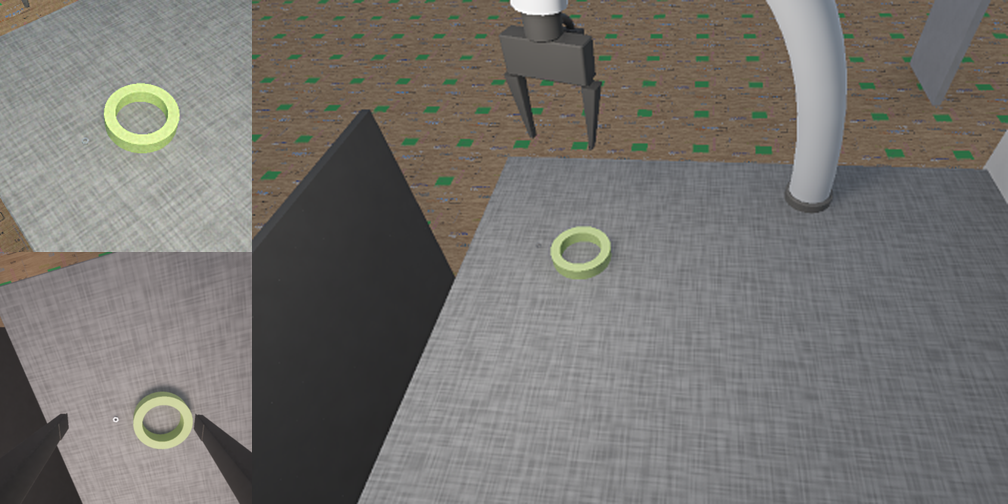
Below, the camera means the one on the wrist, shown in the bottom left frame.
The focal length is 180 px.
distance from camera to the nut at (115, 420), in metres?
0.345 metres, roughly.
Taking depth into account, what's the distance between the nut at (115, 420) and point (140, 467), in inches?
Around 4.9 inches.
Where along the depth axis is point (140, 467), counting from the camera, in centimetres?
About 37.7 centimetres from the camera.
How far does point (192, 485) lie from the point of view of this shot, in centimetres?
Looks like 38.7 centimetres.
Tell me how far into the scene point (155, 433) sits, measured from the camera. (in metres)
Approximately 0.352 metres.
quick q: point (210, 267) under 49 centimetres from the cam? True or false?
true
